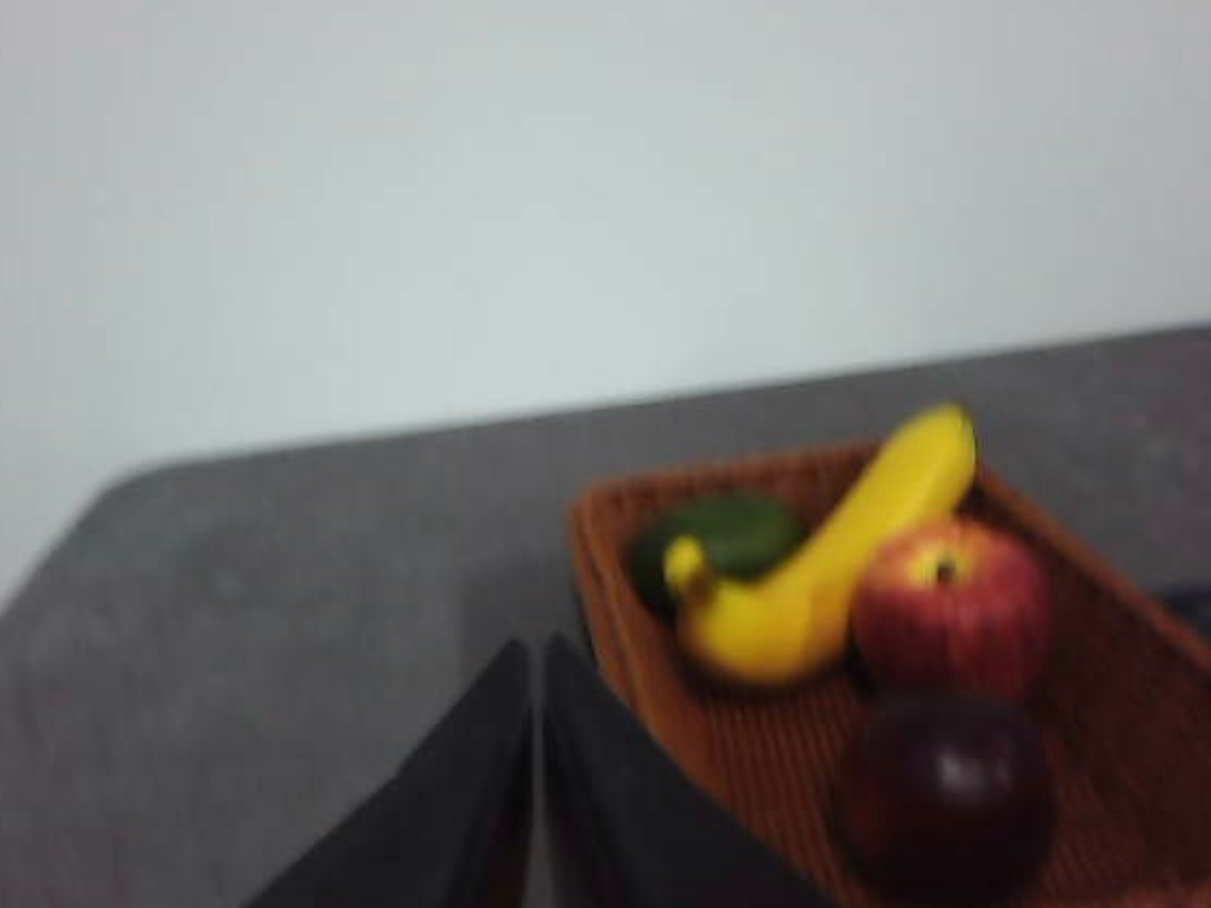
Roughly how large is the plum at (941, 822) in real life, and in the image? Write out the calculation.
Physical size ≈ 5.9 cm
Edges: (941, 694), (941, 906)
Size in the image = 906 − 694 = 212 px
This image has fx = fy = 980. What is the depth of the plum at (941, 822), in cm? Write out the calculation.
Distance from the camera = focal length × physical size ÷ size in the image = 980 × 5.9 ÷ 212 = 27.3 cm
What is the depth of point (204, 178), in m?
0.668
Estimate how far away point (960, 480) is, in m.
0.428
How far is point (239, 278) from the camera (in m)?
0.697
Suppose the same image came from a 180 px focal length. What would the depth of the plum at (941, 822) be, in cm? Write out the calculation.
Distance from the camera = focal length × physical size ÷ size in the image = 180 × 5.9 ÷ 212 = 5.0 cm
